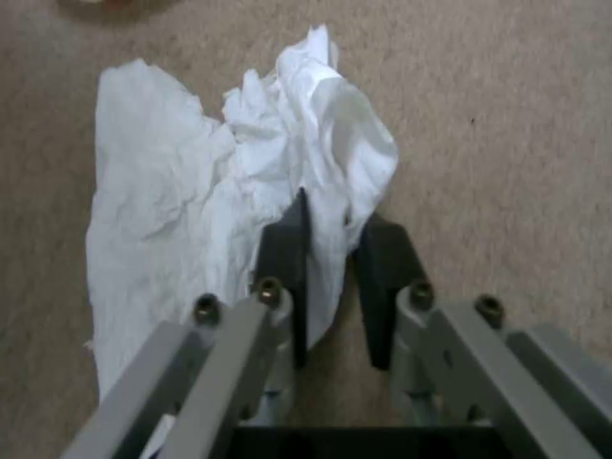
how far away is the surface at [82, 214] from the camera in this shot
(in millimetres) 131 millimetres
Distance from camera: which is greater, the surface at [322, 276] or the surface at [528, 181]? the surface at [528, 181]
Say which is more distant from the camera: the surface at [288, 368] or the surface at [332, 329]. the surface at [332, 329]
distance camera the surface at [378, 152]
(in millimetres) 114 millimetres
I'd like the distance from the camera to the surface at [483, 156]. (in millimetres) 138 millimetres
